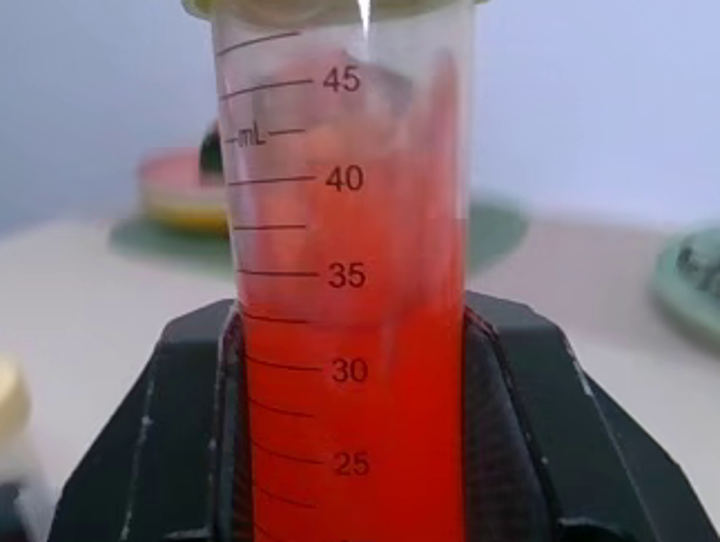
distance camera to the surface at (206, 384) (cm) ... 8
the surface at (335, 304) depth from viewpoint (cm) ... 8
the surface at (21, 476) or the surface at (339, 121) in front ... surface at (339, 121)
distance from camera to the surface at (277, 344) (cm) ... 9
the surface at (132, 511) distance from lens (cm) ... 6
